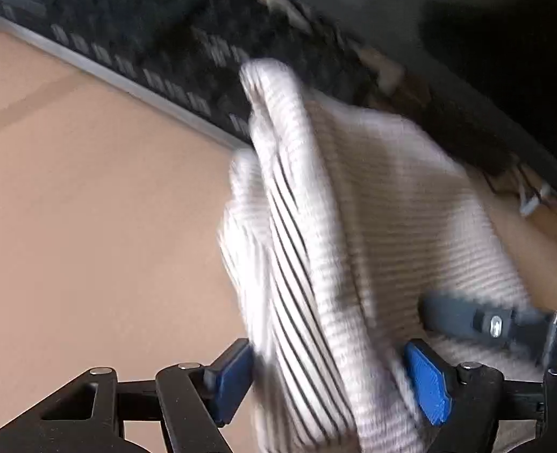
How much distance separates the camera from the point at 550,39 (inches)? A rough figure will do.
8 in
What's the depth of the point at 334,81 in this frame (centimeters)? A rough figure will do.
27 cm
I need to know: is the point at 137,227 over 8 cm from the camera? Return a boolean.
true
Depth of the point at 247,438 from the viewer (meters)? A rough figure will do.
0.14 m
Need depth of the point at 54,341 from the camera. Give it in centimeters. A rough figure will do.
14 cm
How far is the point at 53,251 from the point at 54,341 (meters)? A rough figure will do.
0.04 m
